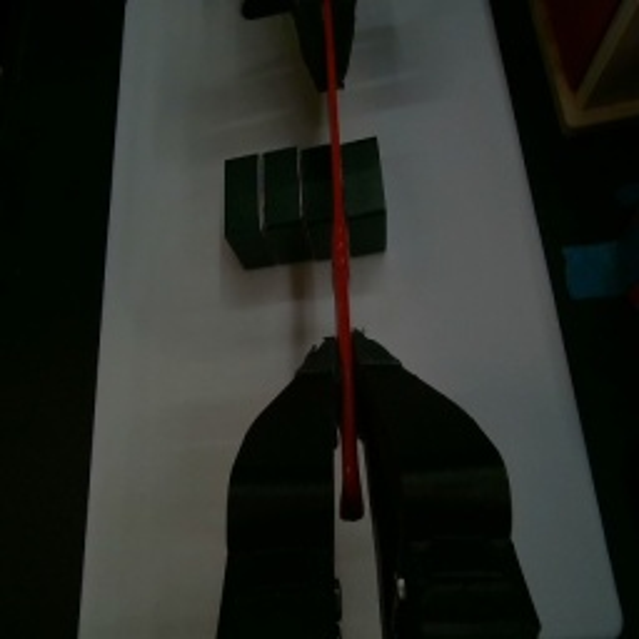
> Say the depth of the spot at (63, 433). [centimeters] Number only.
24.3
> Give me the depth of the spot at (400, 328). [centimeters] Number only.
23.6
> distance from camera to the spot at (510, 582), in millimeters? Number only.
67
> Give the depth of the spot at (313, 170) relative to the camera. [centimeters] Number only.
23.1
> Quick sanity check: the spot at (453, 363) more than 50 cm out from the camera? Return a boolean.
False
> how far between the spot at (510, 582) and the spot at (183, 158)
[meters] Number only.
0.286
